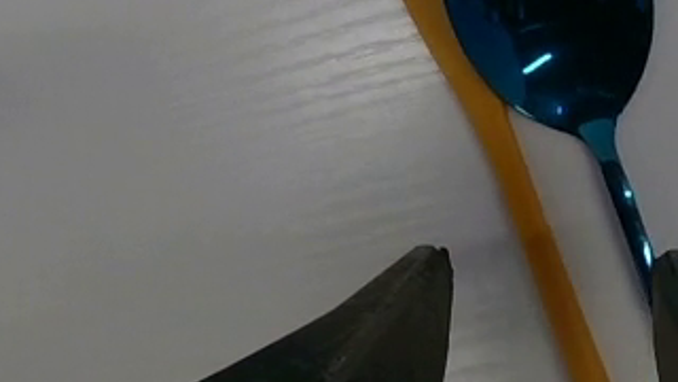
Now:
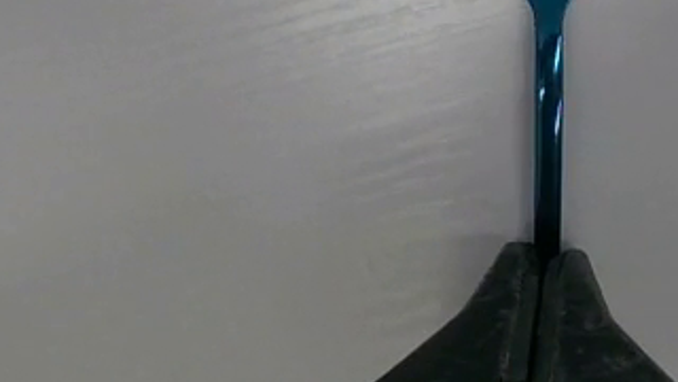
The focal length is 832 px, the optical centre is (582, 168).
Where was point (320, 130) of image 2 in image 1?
[458, 158]
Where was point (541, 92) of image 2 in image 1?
moved
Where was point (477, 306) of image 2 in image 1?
on the gripper
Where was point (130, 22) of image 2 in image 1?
[311, 67]
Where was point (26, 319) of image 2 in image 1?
[189, 316]
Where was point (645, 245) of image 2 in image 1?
out of view
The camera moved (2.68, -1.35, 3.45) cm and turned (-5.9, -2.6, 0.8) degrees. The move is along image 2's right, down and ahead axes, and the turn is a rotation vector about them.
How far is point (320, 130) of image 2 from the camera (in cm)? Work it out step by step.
In image 1: (458, 158)
Lens distortion: small
With the camera's turn undone = (458, 158) rotated by (5.9, 2.6, -0.8) degrees = (495, 74)
Parallax in x = 495 - 320 = 175 px
Pixels from centre = 495 - 582 = -87 px
Depth = (focal length * move right - pixels from centre * move ahead) / parallax = (832 * 2.68 - (-87) * 3.45) / 175 = (2229.76 - (-300.15)) / 175 = 2529.91 / 175 = 14.5 cm
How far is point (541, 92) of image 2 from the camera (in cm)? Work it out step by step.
In image 1: it moved, so can't triangulate
Depth by eye ~ 13.9 cm
